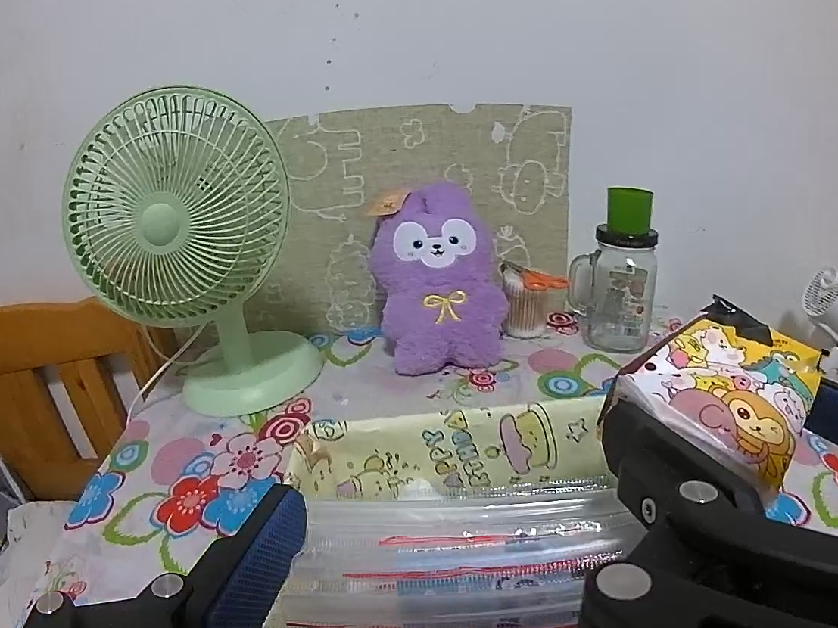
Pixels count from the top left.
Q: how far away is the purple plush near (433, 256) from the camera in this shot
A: 48.9 cm.
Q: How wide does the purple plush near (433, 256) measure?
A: 12.0 cm.
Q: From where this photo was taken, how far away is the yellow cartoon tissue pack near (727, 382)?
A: 11.4 cm.
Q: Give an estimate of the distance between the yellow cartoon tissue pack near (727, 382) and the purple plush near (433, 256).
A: 40.9 cm.
